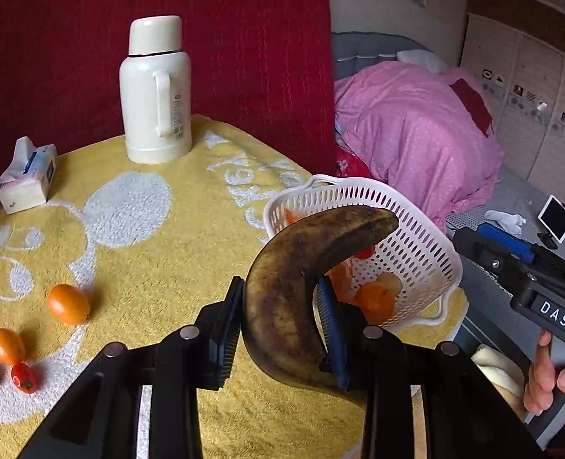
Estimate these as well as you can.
- Report the depth value at the white perforated basket at [419, 234]. Measure in mm.
- 253 millimetres
- Tell me how far into the scene the point at [311, 224] sits, measured from the camera. Measure in mm.
- 122 millimetres
- What is the distance between the white thermos at [156, 90] and the yellow towel at [157, 259], measured point to point, in mm?
- 245 millimetres
